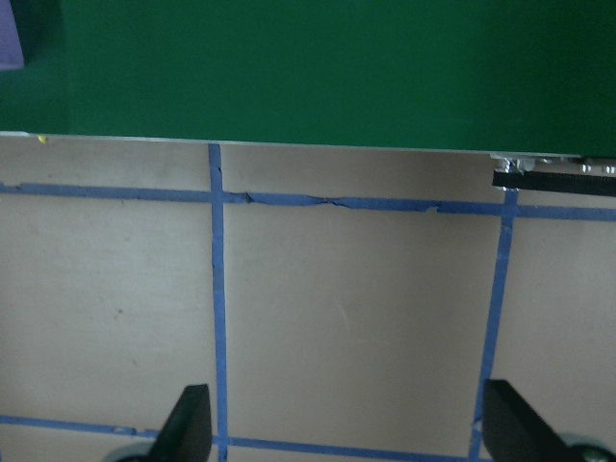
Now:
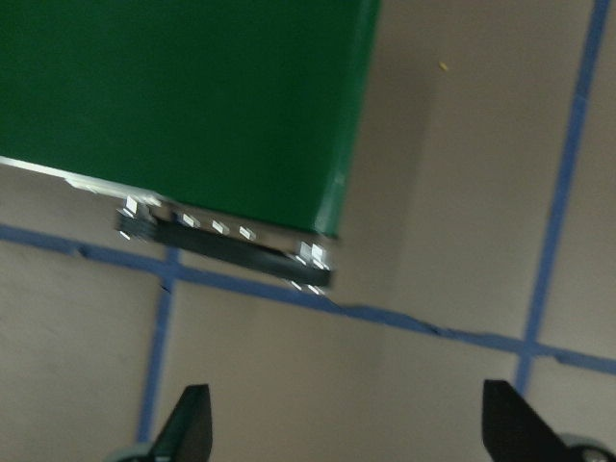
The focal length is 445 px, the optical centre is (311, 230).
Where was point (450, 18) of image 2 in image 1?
out of view
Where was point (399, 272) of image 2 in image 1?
out of view
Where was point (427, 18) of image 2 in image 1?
out of view
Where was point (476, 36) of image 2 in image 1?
out of view
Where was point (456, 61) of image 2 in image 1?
out of view
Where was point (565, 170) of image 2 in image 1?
out of view
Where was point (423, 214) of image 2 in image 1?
out of view
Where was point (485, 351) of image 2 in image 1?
out of view
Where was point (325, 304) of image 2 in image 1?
out of view
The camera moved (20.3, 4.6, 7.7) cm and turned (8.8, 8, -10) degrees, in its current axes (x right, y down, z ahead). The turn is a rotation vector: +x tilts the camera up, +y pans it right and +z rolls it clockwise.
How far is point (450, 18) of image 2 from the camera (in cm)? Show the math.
Same point in image 1: out of view, so can't triangulate
Depth by eye ≈ 28.3 cm
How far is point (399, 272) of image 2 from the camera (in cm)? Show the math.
Same point in image 1: out of view, so can't triangulate
Depth by eye ≈ 29.7 cm
